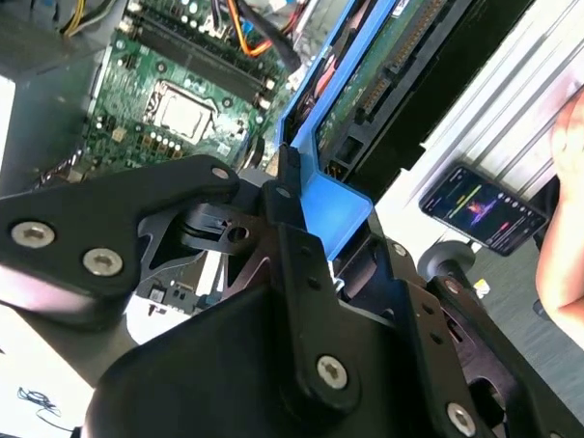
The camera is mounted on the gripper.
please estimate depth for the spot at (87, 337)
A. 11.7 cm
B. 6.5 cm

B.

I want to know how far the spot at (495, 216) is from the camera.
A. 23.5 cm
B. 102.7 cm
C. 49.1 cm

C.

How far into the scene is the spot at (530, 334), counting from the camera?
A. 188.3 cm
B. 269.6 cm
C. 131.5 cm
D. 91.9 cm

A.

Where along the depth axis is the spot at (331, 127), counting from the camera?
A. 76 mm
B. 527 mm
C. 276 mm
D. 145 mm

D.

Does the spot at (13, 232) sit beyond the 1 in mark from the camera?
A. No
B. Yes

B.

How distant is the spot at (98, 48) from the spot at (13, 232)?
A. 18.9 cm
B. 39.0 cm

B.

